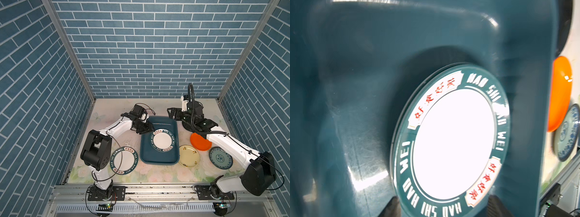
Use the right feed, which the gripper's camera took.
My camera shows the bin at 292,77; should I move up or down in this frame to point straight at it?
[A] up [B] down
[A]
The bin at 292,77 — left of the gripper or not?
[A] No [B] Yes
[B]
